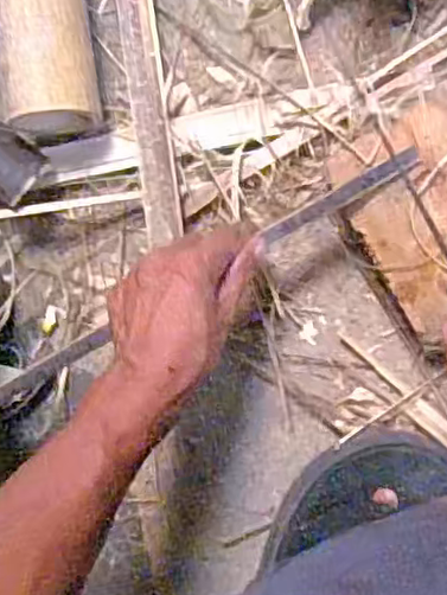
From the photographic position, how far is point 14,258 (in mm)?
604

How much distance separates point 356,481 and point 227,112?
0.999 ft

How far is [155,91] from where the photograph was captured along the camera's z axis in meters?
0.577

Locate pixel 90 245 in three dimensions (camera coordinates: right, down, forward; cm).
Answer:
(-10.7, -4.2, 61.0)

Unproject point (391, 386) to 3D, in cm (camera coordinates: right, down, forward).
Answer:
(13.3, 7.1, 57.3)

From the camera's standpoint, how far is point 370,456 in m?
0.557

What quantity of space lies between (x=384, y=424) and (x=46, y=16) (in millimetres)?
397

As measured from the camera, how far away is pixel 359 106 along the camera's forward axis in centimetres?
56.5

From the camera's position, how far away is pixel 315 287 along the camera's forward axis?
1.917 ft

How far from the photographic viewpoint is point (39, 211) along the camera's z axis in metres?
0.596

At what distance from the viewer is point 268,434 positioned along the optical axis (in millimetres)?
585

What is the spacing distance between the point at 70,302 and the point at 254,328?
15.3cm

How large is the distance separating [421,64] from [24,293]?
0.361m

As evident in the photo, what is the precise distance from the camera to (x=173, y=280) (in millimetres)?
474

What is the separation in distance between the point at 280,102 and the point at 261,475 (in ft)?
0.968

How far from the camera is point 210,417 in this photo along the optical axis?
59.1 cm

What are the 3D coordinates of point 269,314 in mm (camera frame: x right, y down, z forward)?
(37, 14, 571)

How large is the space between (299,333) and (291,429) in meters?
0.076
